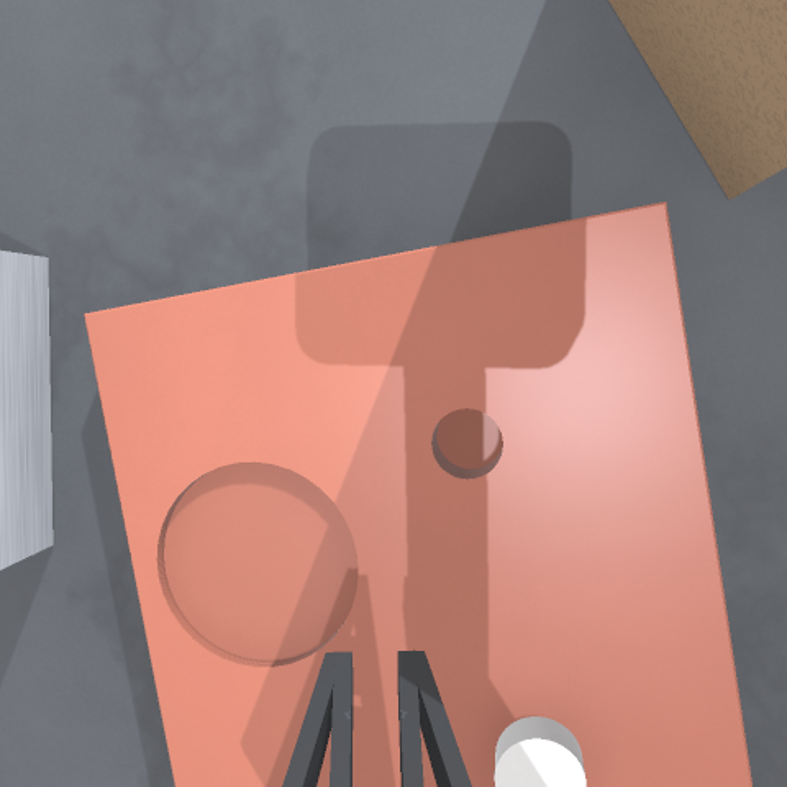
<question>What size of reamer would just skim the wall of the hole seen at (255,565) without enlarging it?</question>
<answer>45 millimetres</answer>
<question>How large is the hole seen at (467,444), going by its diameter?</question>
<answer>14 millimetres</answer>
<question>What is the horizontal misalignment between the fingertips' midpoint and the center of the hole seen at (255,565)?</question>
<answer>32 millimetres</answer>
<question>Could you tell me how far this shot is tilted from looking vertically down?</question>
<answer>10 deg</answer>
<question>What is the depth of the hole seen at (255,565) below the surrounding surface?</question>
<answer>3 millimetres</answer>
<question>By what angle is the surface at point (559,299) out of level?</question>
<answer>0 deg</answer>
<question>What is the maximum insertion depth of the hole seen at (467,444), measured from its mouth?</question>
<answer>11 millimetres</answer>
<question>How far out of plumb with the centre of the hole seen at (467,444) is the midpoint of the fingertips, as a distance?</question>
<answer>35 millimetres</answer>
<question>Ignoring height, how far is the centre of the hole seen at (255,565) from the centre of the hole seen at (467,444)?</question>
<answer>52 millimetres</answer>
